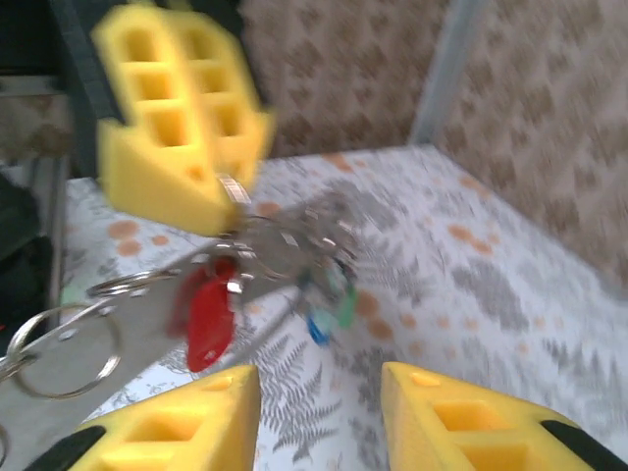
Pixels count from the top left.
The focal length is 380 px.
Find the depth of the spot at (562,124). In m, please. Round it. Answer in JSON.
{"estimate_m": 0.63}

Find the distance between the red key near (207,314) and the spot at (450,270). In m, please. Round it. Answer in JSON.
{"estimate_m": 0.47}

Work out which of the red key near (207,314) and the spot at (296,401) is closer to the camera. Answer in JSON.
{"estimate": "red key near (207,314)"}

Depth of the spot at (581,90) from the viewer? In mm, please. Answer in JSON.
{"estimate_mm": 595}

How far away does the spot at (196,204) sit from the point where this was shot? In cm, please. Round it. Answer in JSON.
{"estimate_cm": 11}

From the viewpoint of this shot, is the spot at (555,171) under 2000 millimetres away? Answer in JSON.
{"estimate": true}

